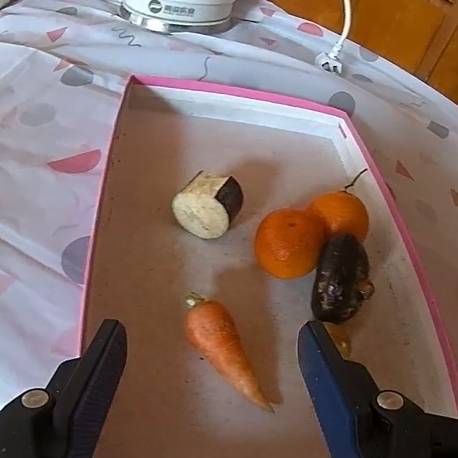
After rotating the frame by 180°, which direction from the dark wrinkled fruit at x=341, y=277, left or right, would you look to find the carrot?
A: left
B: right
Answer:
B
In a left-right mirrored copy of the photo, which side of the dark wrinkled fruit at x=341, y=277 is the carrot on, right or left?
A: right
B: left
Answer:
A
